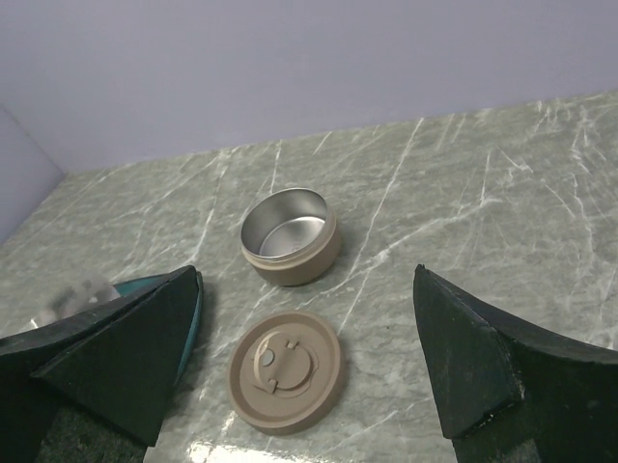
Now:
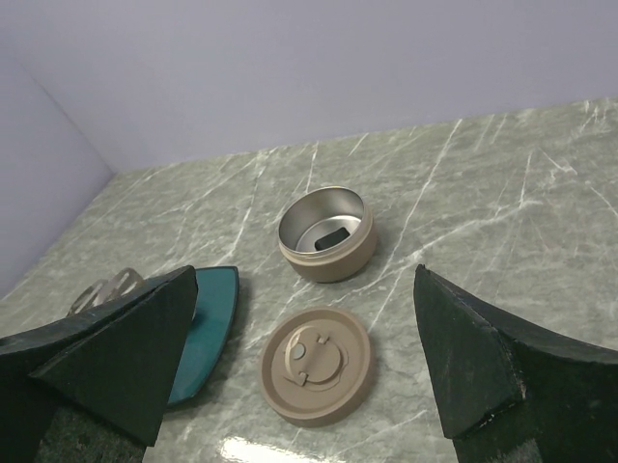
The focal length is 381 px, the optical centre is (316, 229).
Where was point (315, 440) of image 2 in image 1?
[287, 448]
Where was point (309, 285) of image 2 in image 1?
[276, 289]
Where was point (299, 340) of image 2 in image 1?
[268, 346]
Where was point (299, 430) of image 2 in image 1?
[271, 439]
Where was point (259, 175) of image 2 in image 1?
[221, 175]
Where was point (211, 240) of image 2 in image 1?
[173, 244]
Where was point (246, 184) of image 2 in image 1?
[208, 185]
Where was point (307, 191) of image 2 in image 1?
[271, 191]
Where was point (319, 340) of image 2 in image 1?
[288, 346]
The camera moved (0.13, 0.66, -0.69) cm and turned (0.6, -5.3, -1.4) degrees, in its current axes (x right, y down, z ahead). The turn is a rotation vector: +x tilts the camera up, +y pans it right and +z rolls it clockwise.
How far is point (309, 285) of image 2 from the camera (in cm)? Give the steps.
In image 1: (276, 289)
Lens distortion: small
Corrected for the turn = (276, 289) rotated by (-0.6, 5.3, 1.4) degrees = (310, 292)
Parallax in y = 292 - 285 = 7 px, too small to triangulate
Depth: about 45.3 cm
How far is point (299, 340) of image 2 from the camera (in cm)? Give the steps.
In image 1: (268, 346)
Lens distortion: small
Corrected for the turn = (268, 346) rotated by (-0.6, 5.3, 1.4) degrees = (301, 349)
Parallax in y = 349 - 340 = 9 px, too small to triangulate
Depth: about 38.5 cm
